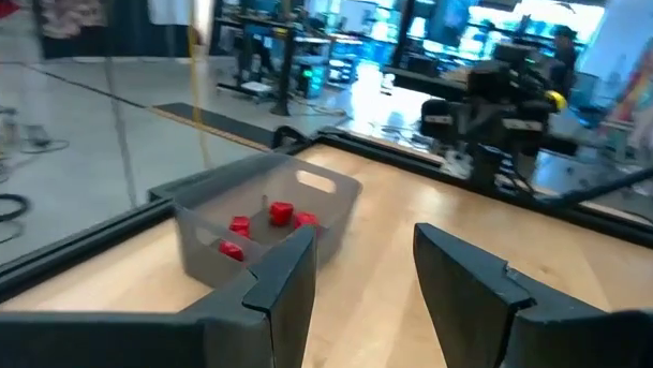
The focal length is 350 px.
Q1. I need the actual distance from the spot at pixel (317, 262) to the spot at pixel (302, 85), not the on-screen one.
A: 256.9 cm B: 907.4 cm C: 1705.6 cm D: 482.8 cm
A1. D

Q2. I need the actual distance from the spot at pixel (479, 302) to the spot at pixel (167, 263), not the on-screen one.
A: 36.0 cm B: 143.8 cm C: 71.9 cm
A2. A

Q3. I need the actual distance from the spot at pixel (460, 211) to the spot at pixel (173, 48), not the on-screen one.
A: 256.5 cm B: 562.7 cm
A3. B

